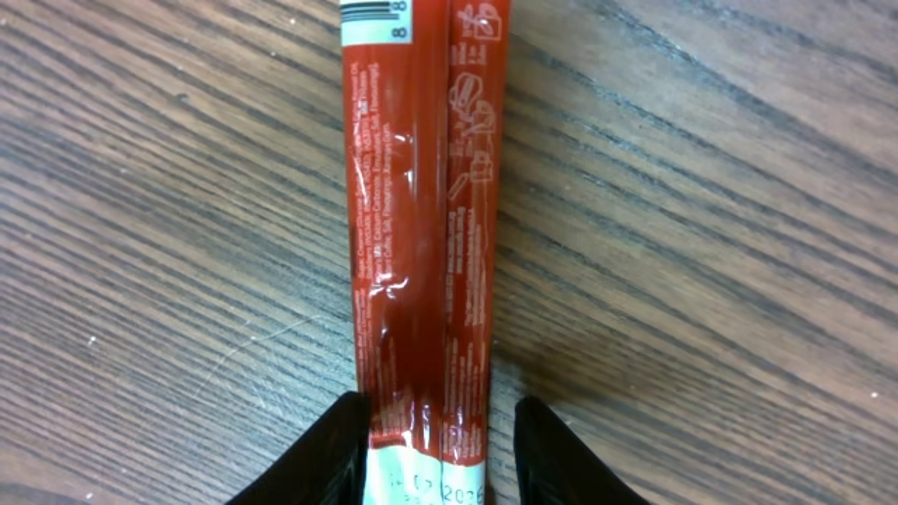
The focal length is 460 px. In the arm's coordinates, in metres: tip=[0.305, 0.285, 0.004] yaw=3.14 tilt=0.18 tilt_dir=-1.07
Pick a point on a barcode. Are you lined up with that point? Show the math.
Barcode: at (375, 21)
Spot straight below the gripper: (443, 417)
Error right in the picture ~ -0.011 m
Error up in the picture ~ 0.075 m
Picture right, in the arm's axes = (cos(yaw), sin(yaw)) = (cos(3.14), sin(3.14)) = (-1.000, 0.002)
Picture up, in the arm's axes = (-sin(yaw), cos(yaw)) = (-0.002, -1.000)
Move = error right * picture right + error up * picture up = -0.011 * (-1.000, 0.002) + 0.075 * (-0.002, -1.000) = (0.011, -0.075) m
Target = tip + move = (0.305, 0.285) + (0.011, -0.075) = (0.316, 0.210) m
Length of the move = sqrt(0.011**2 + (-0.075)**2) = 0.076 m
Lined up (within 0.02 m)? 0.076 >= 0.02, so no
